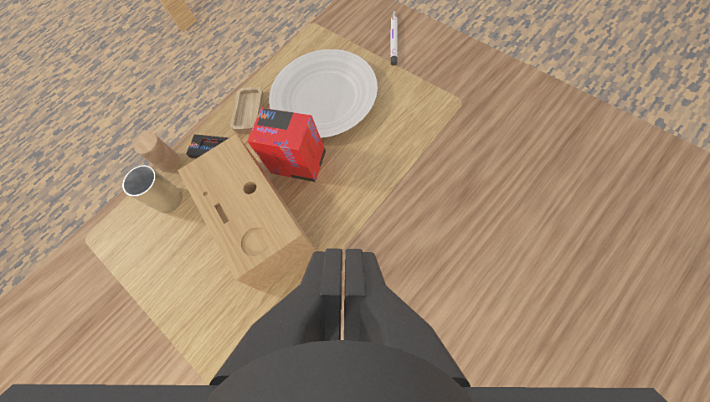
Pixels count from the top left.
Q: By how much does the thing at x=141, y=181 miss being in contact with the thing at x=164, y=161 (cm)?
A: 2.7 cm
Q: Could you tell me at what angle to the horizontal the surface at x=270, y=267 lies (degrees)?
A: 90 deg
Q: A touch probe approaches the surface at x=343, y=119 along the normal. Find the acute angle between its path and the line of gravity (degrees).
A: 23 deg
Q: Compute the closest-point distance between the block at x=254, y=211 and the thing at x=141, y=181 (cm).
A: 3.8 cm
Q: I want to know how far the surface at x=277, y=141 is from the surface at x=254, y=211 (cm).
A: 9.2 cm
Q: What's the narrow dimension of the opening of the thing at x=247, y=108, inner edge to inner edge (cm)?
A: 3.2 cm
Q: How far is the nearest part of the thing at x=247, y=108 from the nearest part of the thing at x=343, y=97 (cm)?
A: 1.8 cm
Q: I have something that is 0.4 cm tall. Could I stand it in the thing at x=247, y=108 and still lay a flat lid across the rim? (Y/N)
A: Y
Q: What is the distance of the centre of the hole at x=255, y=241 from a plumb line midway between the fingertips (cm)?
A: 16.9 cm
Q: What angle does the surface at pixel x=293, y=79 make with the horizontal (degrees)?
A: 25 deg
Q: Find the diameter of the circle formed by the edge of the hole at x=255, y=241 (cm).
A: 3.5 cm
